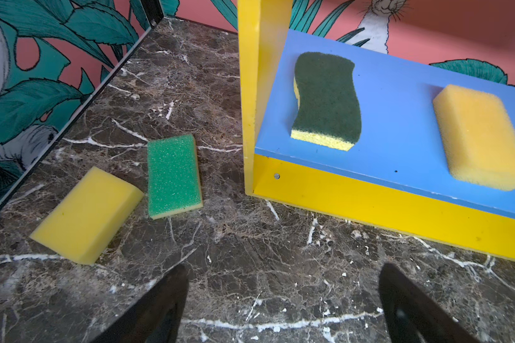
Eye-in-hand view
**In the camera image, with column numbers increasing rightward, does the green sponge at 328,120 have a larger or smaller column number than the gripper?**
larger

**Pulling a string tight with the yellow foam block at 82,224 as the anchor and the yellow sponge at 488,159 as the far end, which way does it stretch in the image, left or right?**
right

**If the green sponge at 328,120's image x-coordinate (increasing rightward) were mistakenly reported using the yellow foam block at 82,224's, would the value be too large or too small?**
too small

